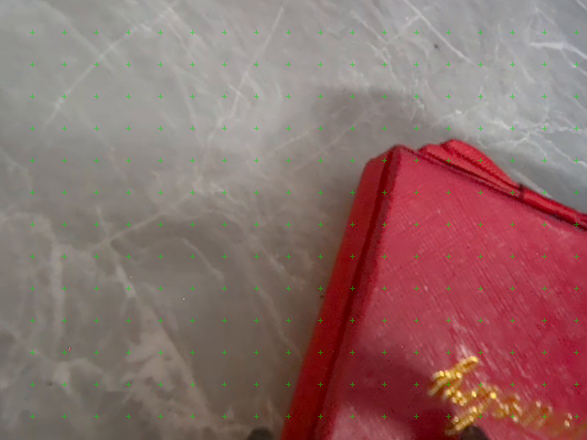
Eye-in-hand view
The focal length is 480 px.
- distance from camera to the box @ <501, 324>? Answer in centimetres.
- 9.9 centimeters.
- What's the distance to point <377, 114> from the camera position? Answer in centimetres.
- 13.7 centimeters.
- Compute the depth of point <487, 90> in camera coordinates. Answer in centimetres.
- 14.3 centimeters.
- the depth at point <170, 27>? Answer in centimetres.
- 12.9 centimeters.
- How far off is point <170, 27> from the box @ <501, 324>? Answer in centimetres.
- 10.6 centimeters.
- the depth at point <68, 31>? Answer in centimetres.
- 12.6 centimeters.
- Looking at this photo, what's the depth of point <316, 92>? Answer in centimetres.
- 13.5 centimeters.
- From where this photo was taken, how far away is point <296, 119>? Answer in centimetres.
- 13.3 centimeters.
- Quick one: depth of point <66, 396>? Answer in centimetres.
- 12.2 centimeters.
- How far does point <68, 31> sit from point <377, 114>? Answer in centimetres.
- 8.0 centimeters.
